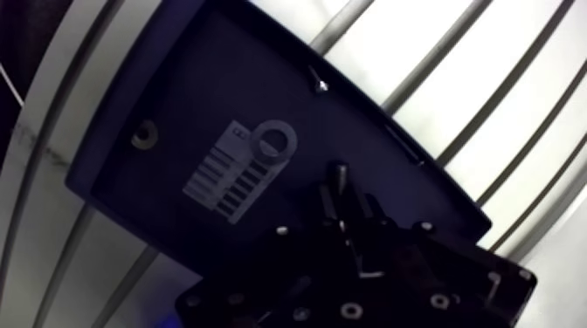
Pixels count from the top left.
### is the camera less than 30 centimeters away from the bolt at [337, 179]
yes

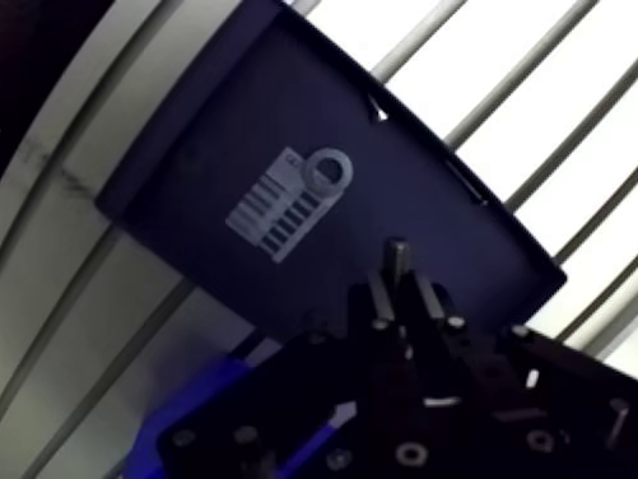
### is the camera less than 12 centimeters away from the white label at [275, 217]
no

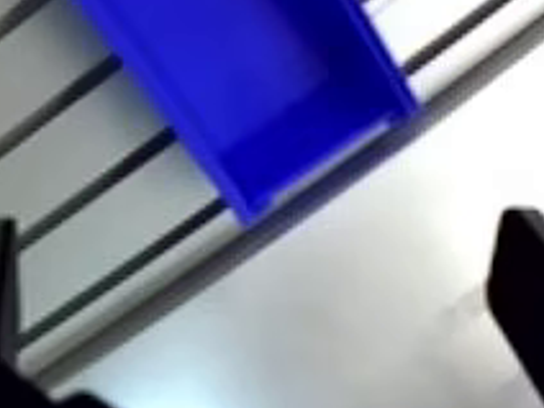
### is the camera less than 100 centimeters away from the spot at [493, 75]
yes

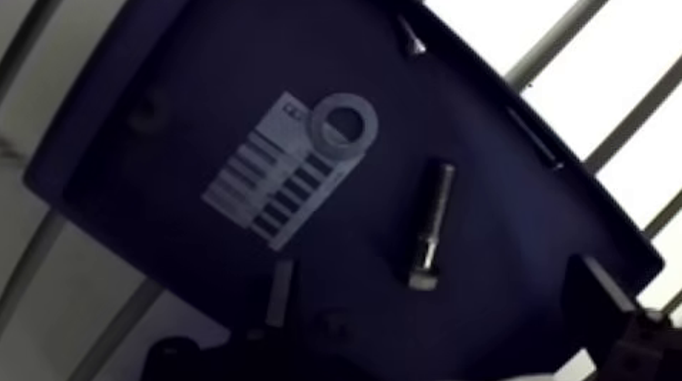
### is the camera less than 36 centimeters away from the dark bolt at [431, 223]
yes

